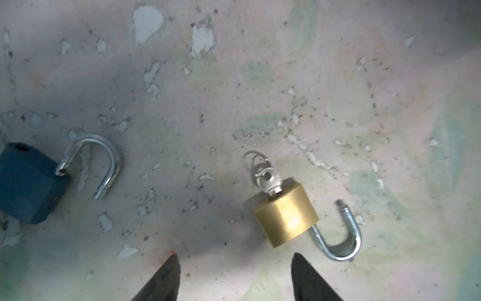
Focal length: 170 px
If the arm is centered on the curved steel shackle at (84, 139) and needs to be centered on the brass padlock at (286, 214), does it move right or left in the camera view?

right

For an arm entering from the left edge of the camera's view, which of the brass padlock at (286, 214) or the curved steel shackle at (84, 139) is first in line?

the curved steel shackle

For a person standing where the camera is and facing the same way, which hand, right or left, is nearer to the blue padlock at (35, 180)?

left

